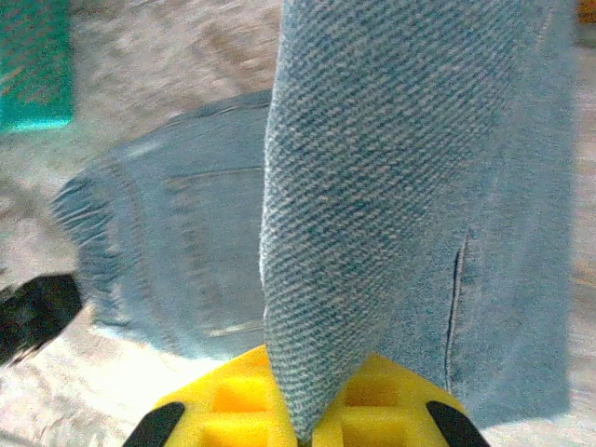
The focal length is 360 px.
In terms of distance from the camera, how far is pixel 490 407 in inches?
11.34

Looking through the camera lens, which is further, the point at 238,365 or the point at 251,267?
the point at 251,267

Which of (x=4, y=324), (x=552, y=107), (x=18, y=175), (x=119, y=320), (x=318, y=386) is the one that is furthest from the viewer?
(x=18, y=175)

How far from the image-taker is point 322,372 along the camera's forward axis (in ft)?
0.222

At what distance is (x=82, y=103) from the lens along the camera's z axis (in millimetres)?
422

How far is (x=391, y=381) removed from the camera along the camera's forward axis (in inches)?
2.77

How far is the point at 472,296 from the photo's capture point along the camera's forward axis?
0.272 metres

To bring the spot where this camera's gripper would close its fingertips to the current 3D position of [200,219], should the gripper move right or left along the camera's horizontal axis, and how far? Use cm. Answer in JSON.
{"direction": "left", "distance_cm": 9.9}

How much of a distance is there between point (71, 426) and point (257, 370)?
1.908ft

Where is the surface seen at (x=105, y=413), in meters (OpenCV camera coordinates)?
(-0.253, 0.248, 0.471)

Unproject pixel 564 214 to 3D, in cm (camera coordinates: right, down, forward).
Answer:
(19.2, -0.7, 26.1)

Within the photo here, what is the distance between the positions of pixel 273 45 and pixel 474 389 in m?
0.339

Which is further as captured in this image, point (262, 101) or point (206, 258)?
point (206, 258)

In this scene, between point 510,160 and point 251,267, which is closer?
point 510,160

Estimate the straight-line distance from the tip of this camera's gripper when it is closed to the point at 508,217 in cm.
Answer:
23.2

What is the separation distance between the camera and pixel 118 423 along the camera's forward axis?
1.522ft

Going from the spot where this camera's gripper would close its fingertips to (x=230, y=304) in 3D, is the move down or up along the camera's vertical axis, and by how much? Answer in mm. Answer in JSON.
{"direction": "down", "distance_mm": 47}

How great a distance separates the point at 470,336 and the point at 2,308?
16.23 inches

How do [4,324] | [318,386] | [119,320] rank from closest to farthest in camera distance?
[318,386] < [4,324] < [119,320]

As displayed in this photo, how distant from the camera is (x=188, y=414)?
0.198 feet

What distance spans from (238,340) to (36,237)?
32.2 cm

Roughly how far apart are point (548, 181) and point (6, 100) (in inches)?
18.39

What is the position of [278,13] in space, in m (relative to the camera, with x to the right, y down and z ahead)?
(-0.018, -0.189, 0.323)

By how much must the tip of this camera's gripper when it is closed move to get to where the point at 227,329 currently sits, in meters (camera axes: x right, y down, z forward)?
(-0.076, 0.075, 0.286)

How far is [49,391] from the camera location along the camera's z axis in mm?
508

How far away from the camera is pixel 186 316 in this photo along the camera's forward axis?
0.381 m

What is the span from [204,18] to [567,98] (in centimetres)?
31.7
